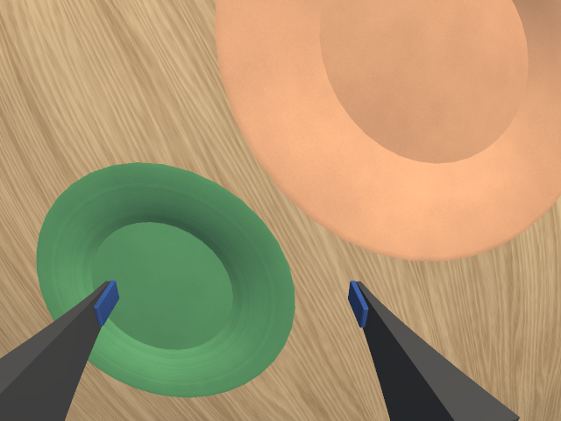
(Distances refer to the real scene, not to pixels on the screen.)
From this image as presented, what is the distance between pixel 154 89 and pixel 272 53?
0.197ft

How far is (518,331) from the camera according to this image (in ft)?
0.69

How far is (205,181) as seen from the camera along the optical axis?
0.512 ft

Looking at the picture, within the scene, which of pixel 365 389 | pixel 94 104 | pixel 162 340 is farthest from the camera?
pixel 365 389

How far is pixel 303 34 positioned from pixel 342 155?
58 millimetres

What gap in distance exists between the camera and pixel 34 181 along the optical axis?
0.17 metres

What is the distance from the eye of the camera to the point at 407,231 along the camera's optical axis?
0.531ft

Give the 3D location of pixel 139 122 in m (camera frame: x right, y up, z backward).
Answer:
(-0.069, 0.044, -0.161)

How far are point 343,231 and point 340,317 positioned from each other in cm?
6.8

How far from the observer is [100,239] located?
0.17 m

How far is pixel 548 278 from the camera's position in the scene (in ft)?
0.65

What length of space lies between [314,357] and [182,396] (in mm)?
88

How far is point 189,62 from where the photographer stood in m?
0.15

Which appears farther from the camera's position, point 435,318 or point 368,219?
point 435,318

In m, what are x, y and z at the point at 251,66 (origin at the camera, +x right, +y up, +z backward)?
(-0.012, 0.060, -0.137)

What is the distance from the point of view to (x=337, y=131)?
0.517 feet
